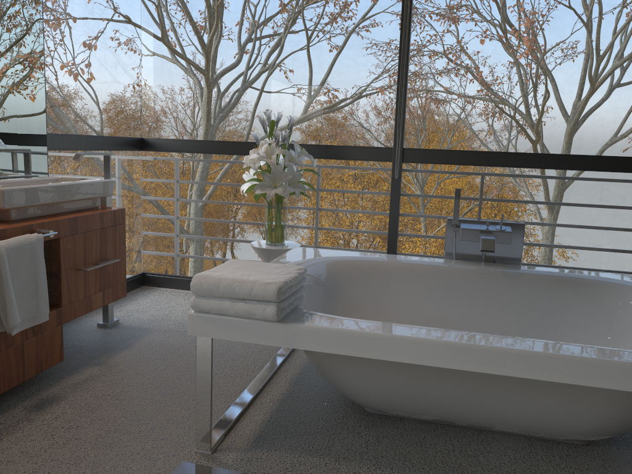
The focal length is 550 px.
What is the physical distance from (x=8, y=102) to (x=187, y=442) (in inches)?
72.9

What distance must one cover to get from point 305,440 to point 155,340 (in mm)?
1263

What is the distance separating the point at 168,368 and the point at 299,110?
3603 millimetres

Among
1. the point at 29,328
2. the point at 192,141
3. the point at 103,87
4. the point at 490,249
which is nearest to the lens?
the point at 29,328

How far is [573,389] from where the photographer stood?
180cm

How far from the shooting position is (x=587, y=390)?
1.79 meters

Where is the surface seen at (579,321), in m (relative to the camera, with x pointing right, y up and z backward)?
(1.23, -0.42, -2.55)

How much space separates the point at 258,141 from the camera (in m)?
3.23

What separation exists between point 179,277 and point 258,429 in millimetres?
2094

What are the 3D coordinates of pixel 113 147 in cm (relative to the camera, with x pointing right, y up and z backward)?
(-132, 55, -357)

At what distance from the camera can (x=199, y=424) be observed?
6.18ft

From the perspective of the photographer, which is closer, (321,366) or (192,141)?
(321,366)

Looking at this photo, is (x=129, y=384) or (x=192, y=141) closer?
(x=129, y=384)

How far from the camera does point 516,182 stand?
17.1m

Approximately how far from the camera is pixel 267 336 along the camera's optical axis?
5.83ft

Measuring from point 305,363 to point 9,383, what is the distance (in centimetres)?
129

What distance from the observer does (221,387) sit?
7.93 feet

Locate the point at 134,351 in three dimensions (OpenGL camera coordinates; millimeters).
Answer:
(-923, -611, -2788)

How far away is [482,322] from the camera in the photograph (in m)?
2.66

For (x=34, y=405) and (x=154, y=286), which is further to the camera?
(x=154, y=286)

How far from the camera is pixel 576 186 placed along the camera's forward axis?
4.76 metres

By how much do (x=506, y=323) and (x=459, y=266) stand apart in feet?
1.15

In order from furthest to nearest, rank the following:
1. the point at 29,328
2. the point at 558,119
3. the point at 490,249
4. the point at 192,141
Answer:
the point at 558,119 > the point at 192,141 > the point at 490,249 > the point at 29,328
